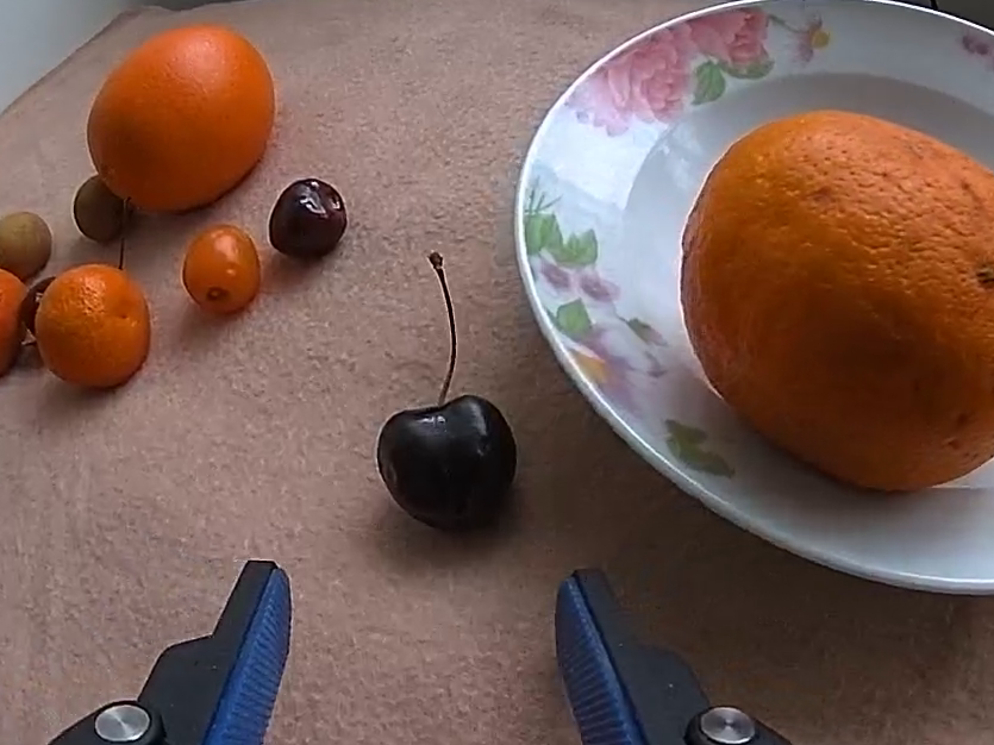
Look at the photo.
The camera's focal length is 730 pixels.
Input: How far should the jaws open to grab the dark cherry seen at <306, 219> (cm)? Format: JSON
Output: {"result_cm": 2.3}
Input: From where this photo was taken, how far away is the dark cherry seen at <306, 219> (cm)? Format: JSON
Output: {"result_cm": 20.8}
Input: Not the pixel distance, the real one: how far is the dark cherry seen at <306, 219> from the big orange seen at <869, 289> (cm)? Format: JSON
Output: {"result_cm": 15.8}
